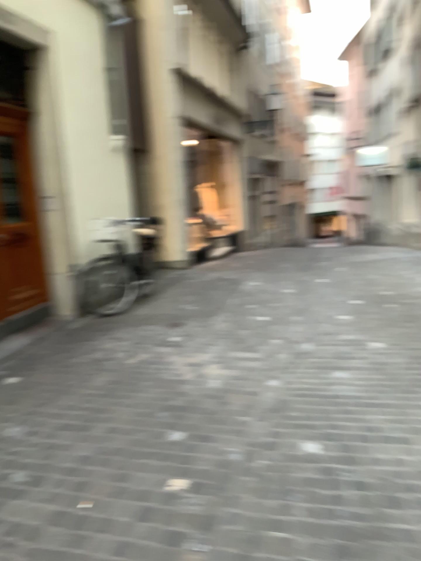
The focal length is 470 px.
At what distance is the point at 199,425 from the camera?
2.84 meters

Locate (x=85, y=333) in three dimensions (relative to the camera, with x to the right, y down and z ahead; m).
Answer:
(-1.27, 0.55, 4.77)

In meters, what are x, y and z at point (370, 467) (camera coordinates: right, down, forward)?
(0.79, 0.93, 2.33)

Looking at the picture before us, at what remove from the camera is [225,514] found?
207 centimetres

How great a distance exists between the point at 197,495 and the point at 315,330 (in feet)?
8.64

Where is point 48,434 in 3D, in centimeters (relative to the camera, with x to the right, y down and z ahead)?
(-96, 92, 280)

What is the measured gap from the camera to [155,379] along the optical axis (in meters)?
3.56

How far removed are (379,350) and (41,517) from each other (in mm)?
2847

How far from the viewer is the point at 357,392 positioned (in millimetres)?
3158

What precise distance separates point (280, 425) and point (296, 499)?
67 centimetres

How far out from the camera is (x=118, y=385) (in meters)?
3.45

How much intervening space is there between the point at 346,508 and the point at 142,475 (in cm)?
98

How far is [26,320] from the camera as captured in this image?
498 centimetres

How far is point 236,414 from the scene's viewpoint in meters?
2.97

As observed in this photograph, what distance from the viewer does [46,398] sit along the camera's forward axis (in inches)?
129

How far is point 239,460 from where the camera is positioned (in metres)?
2.47

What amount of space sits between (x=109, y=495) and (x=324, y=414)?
1.36m
